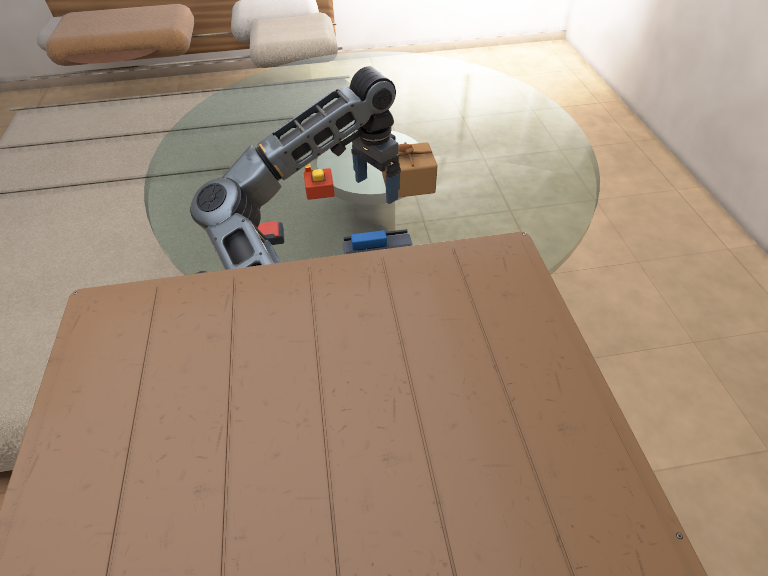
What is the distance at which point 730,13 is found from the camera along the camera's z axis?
2.315 meters

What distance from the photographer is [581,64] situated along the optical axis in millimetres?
3538

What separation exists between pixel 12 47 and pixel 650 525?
4264 mm

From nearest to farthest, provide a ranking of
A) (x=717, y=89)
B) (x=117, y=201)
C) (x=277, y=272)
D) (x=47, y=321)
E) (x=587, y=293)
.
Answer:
(x=277, y=272)
(x=47, y=321)
(x=117, y=201)
(x=587, y=293)
(x=717, y=89)

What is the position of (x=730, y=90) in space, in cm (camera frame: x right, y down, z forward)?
(164.5, -93.7, 237.3)

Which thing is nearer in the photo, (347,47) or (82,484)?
(82,484)

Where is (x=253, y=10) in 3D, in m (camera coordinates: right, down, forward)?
(-0.697, -1.482, 2.670)

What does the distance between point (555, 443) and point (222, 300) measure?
0.395 metres

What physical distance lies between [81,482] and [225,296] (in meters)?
0.235

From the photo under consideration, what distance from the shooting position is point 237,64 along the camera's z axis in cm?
355.3

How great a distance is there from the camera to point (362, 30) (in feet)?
11.610

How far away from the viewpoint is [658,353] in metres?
1.956

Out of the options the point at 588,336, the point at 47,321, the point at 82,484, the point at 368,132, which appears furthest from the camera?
the point at 588,336

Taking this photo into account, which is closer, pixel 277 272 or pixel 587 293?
pixel 277 272

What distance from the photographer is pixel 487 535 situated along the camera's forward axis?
417 millimetres

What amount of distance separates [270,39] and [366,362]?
7.812ft

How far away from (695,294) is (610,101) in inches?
63.72

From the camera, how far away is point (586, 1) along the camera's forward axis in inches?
136.00

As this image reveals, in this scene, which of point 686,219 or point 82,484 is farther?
point 686,219

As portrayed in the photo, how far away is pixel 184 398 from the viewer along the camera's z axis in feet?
1.662

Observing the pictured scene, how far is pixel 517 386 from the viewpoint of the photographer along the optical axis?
0.508 metres

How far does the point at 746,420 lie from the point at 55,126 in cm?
299.4

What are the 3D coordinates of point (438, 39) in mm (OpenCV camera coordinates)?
(401, -1827, 3674)
